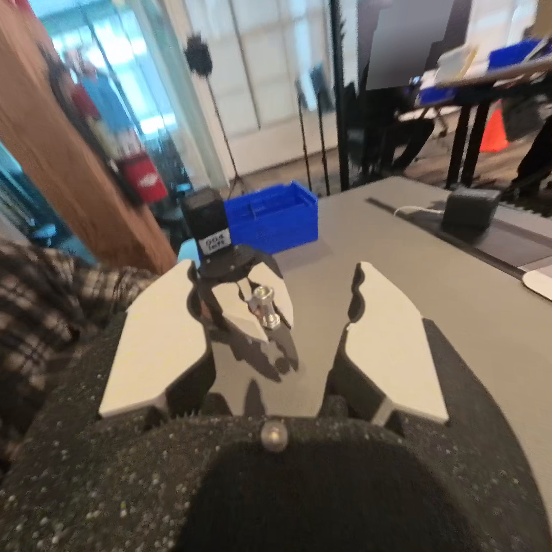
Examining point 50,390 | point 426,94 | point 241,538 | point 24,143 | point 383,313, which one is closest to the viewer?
point 241,538

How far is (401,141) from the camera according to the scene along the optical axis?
2172 mm

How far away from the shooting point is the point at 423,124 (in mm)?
2105

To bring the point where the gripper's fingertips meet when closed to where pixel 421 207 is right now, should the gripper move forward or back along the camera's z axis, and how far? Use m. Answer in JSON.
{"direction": "forward", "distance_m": 0.434}

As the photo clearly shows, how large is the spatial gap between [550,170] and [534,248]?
6.346 feet

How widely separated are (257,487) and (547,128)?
272.3 cm

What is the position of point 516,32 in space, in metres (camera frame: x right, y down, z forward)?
(4.726, -4.776, 4.551)

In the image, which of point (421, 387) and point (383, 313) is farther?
point (383, 313)

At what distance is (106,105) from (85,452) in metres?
0.81

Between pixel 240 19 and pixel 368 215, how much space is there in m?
5.06

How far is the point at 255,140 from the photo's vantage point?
4524 mm

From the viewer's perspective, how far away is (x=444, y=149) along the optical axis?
334.5 cm

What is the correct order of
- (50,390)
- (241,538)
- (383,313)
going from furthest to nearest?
1. (50,390)
2. (383,313)
3. (241,538)

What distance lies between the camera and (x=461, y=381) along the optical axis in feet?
0.21

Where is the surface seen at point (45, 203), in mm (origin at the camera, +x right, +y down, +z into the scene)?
(-3298, -1036, 3319)

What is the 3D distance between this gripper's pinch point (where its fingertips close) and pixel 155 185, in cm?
75.1

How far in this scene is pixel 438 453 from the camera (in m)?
0.05

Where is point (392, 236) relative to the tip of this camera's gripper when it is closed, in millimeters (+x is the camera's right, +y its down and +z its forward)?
(253, -76, 361)

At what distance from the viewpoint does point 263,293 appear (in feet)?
0.64

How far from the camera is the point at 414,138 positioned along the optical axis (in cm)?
218.9

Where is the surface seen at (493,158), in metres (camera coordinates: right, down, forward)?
(2.472, -1.330, 2.629)

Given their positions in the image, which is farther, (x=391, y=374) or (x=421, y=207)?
(x=421, y=207)

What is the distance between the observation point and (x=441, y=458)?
49 mm

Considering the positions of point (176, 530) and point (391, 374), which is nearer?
point (176, 530)

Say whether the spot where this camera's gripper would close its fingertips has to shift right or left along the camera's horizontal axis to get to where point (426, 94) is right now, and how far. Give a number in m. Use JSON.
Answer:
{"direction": "right", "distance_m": 1.276}

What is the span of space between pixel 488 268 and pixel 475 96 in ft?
6.36

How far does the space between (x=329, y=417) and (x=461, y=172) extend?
2.80 meters
